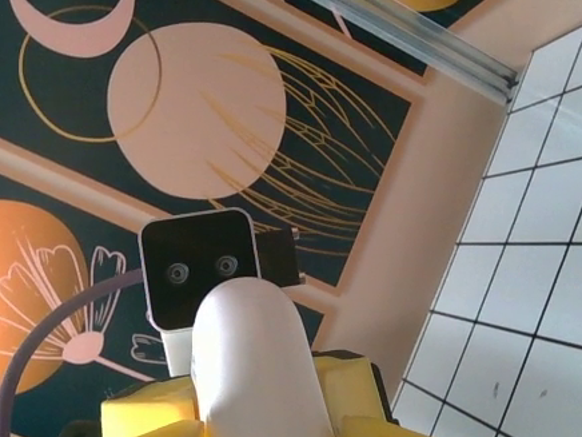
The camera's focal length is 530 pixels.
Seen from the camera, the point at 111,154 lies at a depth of 71.7 centimetres.
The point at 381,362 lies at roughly 78.3 centimetres from the camera.
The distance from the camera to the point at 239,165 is 76.2 centimetres.
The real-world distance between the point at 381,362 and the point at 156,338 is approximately 33.1 centimetres.
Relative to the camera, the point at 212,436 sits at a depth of 8.1 centimetres.
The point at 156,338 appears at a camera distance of 70.7 centimetres.
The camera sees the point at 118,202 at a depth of 71.5 centimetres.
